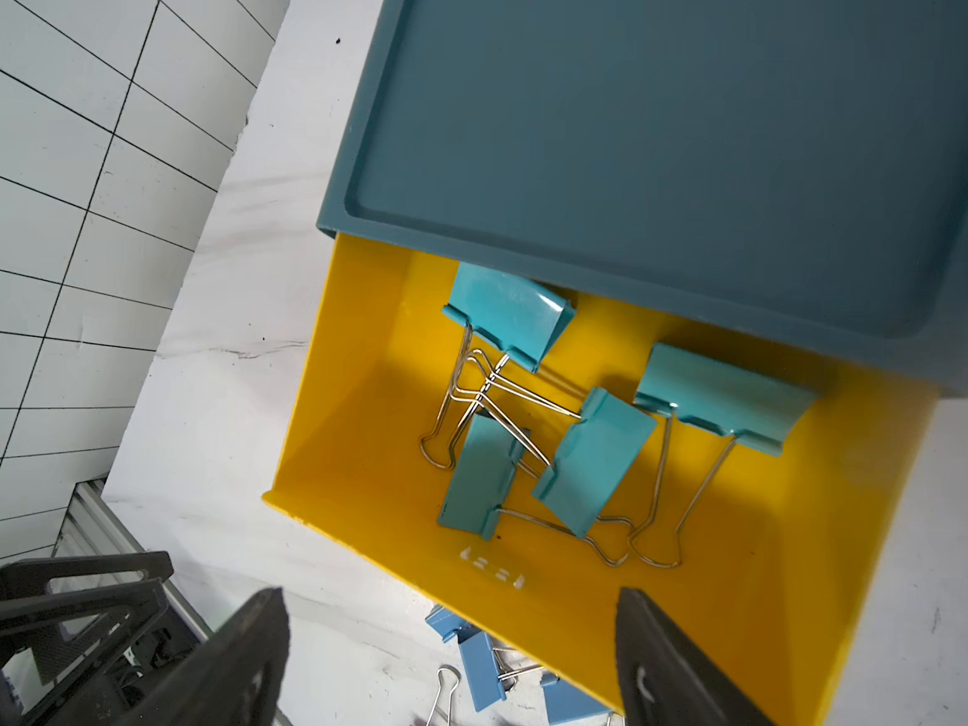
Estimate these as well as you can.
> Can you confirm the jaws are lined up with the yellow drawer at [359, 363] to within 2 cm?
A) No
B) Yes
A)
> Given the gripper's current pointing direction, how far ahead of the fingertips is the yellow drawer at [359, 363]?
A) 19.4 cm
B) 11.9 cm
B)
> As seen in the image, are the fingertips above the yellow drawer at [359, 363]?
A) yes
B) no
B)
